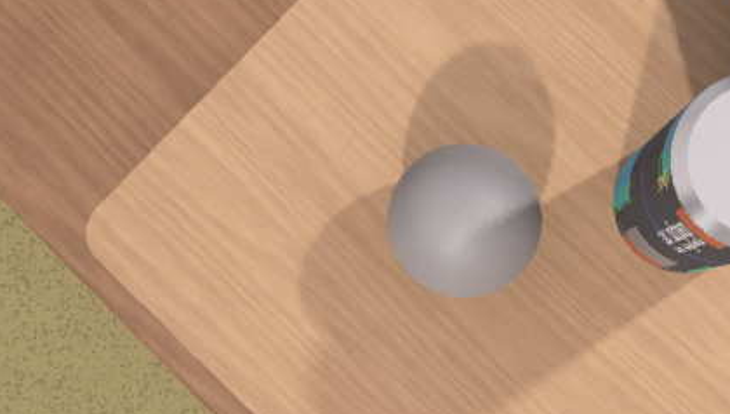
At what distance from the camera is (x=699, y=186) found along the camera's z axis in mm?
370

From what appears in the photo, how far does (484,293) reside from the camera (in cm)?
46.9

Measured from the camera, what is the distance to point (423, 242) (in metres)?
0.46

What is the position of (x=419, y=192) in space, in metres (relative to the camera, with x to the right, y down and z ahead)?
(0.019, -0.005, 0.458)

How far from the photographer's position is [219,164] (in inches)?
20.25

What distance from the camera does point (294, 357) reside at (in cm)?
50.5

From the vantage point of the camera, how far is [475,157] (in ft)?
1.51

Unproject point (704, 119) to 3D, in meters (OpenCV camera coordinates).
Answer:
(0.097, -0.025, 0.371)

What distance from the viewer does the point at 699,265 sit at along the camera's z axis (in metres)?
0.44

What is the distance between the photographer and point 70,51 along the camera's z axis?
0.52 meters

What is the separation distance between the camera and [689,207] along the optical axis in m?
0.37
